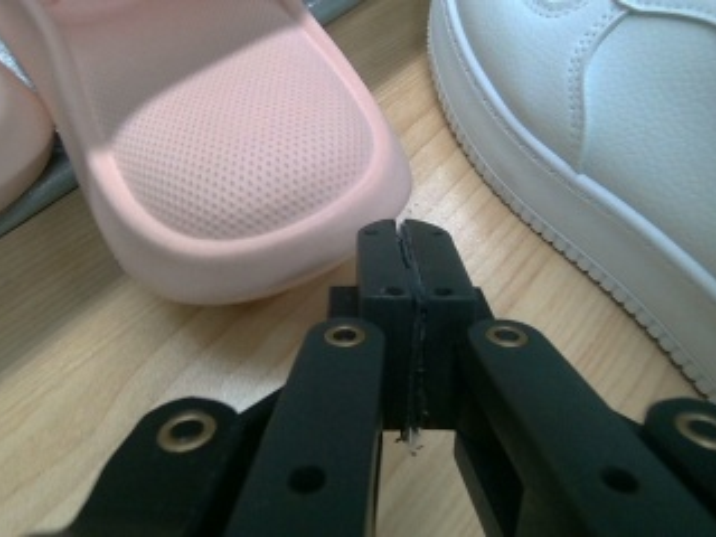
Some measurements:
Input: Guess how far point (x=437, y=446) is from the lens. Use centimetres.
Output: 13.7 centimeters
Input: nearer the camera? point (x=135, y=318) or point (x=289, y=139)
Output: point (x=289, y=139)
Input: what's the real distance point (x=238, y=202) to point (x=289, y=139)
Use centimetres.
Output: 2.3 centimeters
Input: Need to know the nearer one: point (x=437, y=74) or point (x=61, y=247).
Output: point (x=61, y=247)
